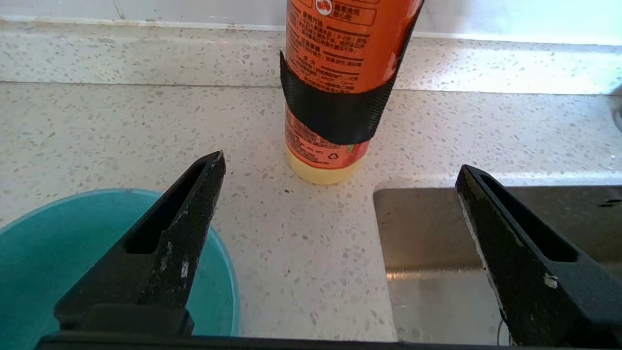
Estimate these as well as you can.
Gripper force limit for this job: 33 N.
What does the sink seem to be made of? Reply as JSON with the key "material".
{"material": "metal"}
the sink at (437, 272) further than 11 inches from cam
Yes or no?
Yes
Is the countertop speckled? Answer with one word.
Yes
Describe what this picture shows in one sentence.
Two black gripper fingers reach over a speckled countertop with a teal round container on the left, an orange container wrapped with a black band at the back, and a metal sink on the right.
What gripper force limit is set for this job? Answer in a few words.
33 N
